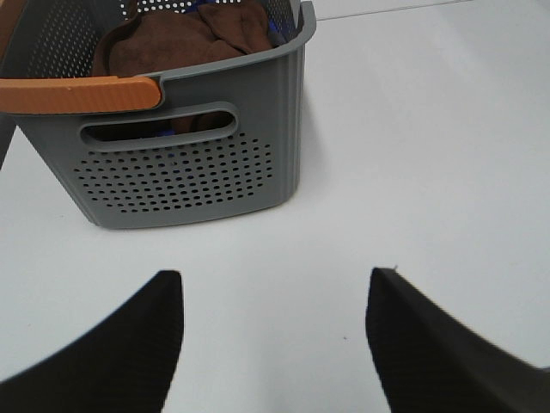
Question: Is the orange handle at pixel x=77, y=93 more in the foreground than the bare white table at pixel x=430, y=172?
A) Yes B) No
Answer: A) Yes

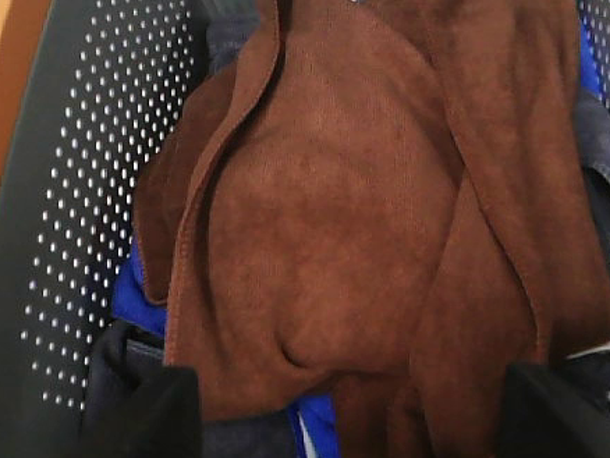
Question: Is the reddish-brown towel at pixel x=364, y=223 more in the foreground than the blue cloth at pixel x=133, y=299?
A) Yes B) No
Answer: A) Yes

